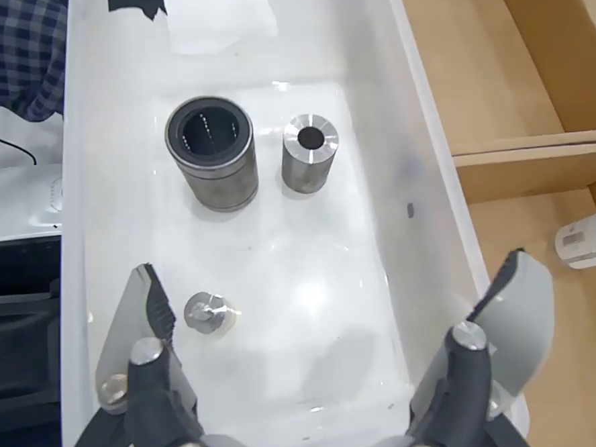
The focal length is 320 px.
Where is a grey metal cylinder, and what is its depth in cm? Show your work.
Location: (209, 132)
Opposite edges: (205, 97), (217, 211)
Size in the image = √((217 − 205)² + (211 − 97)²) = 115 px
True size ≈ 8.1 cm
Distance = focal length × true size / size in the image = 320 × 8.1 / 115 = 22.5 cm
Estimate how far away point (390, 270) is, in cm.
25.5
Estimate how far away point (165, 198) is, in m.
0.25
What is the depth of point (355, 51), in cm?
26.5
